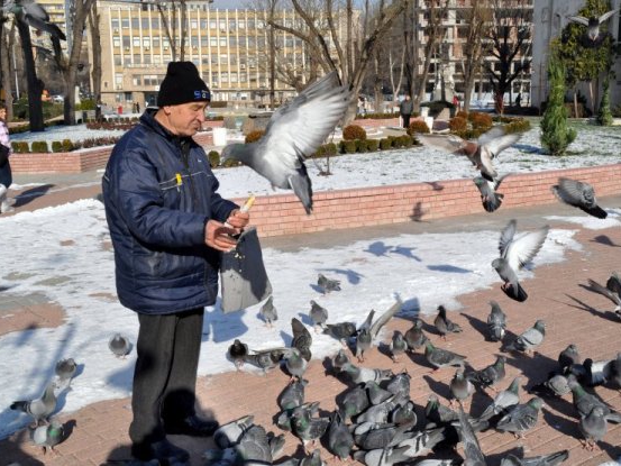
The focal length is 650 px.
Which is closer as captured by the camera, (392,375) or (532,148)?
(392,375)

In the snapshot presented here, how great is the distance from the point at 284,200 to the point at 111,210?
6.12 m

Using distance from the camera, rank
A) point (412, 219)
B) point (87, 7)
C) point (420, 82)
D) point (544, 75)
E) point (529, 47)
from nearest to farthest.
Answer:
point (412, 219), point (87, 7), point (420, 82), point (544, 75), point (529, 47)

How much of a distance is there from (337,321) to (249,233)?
244 cm

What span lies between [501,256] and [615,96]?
32.9 m

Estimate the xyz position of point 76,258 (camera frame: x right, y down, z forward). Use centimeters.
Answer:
(-280, 31, 783)

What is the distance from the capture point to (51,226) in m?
9.58

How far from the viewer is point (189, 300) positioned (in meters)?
3.06

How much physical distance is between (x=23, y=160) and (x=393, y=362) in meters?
13.4

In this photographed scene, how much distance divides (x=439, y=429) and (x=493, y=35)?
47.6 m

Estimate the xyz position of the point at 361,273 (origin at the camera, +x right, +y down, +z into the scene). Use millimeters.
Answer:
(556, 445, 7172)

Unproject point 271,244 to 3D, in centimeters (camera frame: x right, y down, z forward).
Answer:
(-52, 15, 861)

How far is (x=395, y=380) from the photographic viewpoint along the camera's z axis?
3961 millimetres

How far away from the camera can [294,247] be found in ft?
27.7

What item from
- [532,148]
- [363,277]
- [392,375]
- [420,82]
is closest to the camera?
[392,375]

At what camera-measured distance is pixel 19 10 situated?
17185 millimetres

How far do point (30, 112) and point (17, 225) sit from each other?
16753mm

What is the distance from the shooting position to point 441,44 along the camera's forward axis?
5339 centimetres

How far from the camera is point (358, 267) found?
7.41m

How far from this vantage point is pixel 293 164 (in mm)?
3766

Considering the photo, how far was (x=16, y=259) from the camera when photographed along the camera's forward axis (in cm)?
779

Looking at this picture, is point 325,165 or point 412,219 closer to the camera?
point 412,219

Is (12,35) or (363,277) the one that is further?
(12,35)
